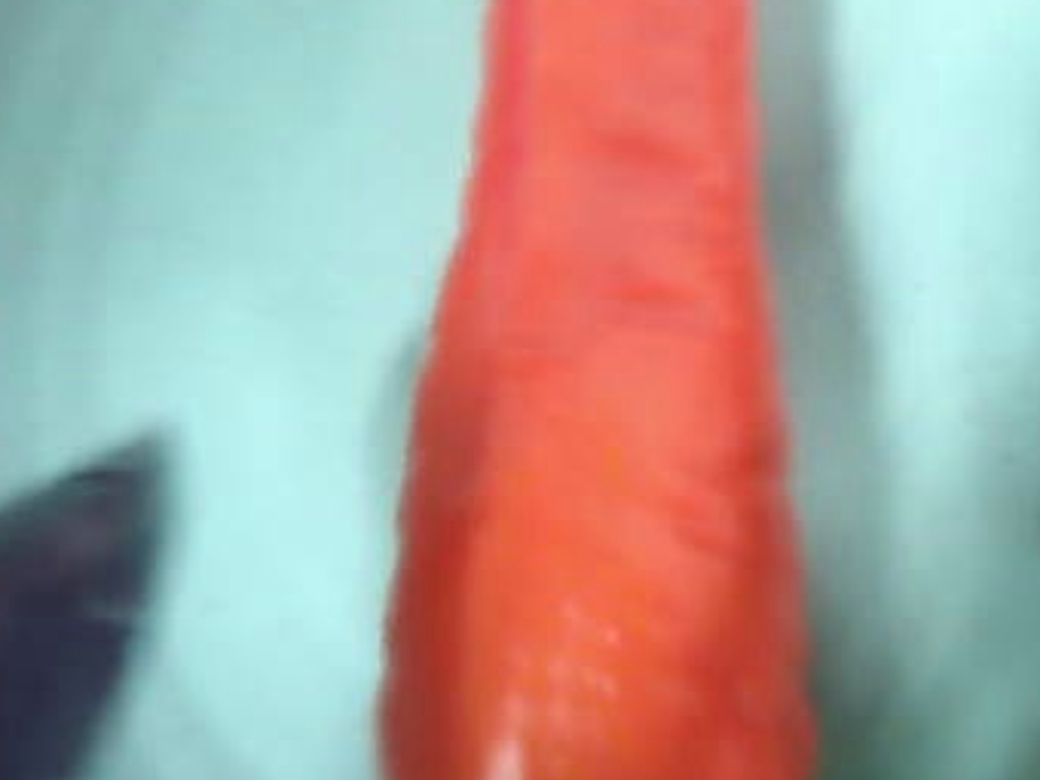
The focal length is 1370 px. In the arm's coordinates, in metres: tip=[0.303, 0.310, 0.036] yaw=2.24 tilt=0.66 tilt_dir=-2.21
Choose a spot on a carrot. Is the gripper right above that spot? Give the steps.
Carrot: pixel (598, 356)
Where the gripper would land: (619, 464)
Offset right in the picture ~ 0.000 m
Offset up in the picture ~ 0.009 m
Picture right, in the arm's axes = (cos(yaw), sin(yaw)) = (cos(2.24), sin(2.24)) = (-0.620, 0.784)
Picture up, in the arm's axes = (-sin(yaw), cos(yaw)) = (-0.784, -0.620)
Move = offset right * picture right + offset up * picture up = 0.000 * (-0.620, 0.784) + 0.009 * (-0.784, -0.620) = (-0.007, -0.006) m
New position = tip + move = (0.303, 0.310) + (-0.007, -0.006) = (0.296, 0.304) m
Distance to move = sqrt((-0.007)**2 + (-0.006)**2) = 0.009 m
Lined up (within 0.02 m)? 0.009 < 0.02, so yes
